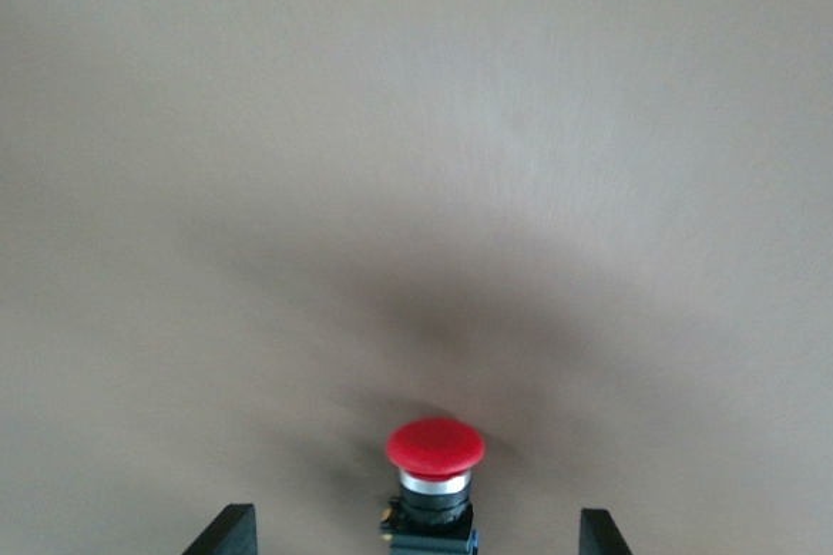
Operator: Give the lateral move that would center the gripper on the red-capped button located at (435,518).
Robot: 0.2 cm to the right
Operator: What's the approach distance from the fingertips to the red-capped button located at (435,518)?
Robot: 5.0 cm
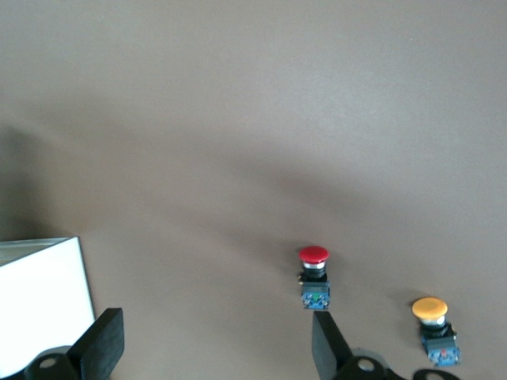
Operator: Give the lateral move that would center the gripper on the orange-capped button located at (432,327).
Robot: 24.6 cm to the right
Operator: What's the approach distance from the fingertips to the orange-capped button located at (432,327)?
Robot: 21.4 cm
